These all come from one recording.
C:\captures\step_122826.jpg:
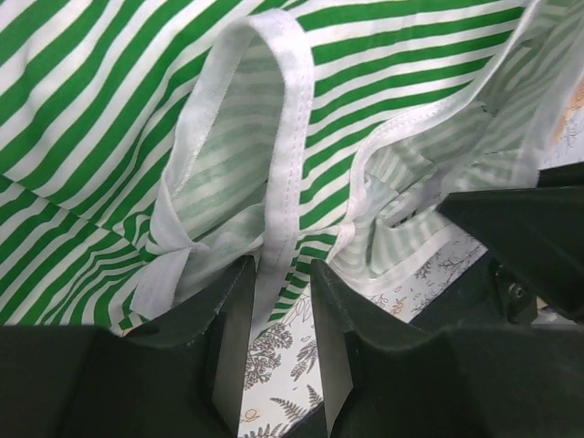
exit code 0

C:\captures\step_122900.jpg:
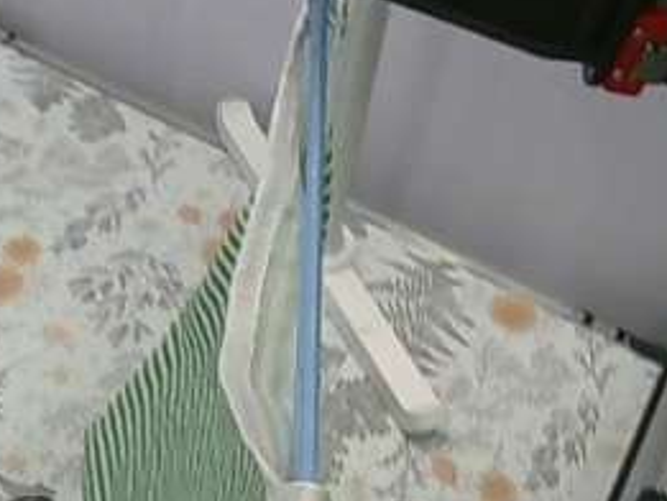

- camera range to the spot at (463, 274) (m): 0.856
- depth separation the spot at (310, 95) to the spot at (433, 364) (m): 0.546
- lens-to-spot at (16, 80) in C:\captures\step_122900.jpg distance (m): 0.928
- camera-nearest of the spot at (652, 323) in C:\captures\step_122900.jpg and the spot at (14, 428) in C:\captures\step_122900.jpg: spot at (14, 428) in C:\captures\step_122900.jpg
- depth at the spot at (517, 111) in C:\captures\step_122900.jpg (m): 0.819
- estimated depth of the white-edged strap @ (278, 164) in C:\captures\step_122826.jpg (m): 0.116
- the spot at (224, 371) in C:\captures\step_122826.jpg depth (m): 0.077
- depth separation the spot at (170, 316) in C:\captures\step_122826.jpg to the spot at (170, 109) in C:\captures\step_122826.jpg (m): 0.045
